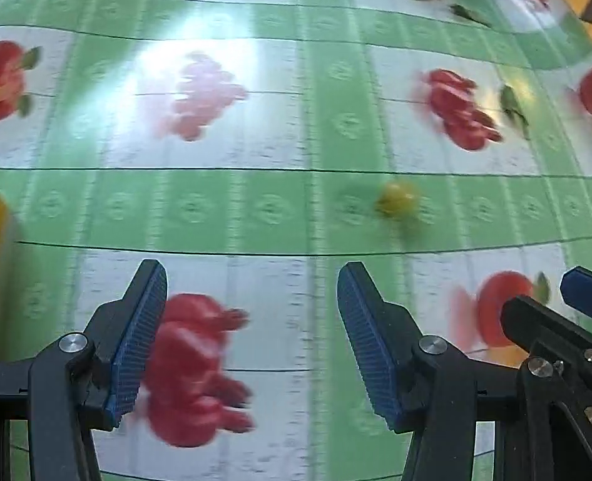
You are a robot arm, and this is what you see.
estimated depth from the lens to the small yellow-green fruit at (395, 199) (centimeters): 23.4
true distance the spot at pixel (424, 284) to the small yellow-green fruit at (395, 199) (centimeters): 5.6
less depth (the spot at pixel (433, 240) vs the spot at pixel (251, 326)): spot at pixel (251, 326)
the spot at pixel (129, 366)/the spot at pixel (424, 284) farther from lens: spot at pixel (424, 284)
